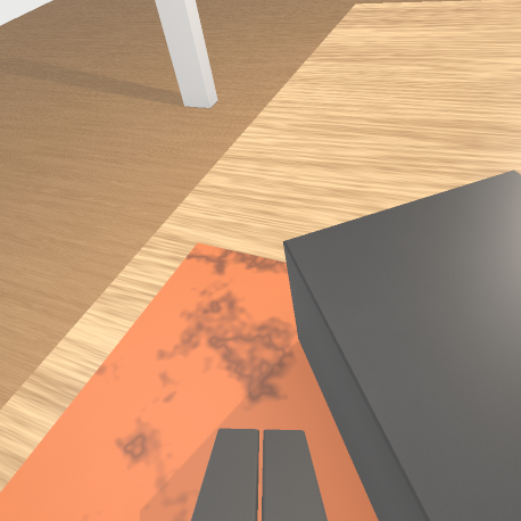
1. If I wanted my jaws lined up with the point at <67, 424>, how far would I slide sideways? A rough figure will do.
9 cm left
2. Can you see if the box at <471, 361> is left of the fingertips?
Nope
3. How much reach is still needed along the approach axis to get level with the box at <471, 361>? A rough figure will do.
3 cm
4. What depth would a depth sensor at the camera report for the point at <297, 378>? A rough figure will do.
21 cm
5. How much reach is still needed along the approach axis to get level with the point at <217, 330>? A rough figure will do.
13 cm
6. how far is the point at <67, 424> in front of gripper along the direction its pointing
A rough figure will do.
10 cm
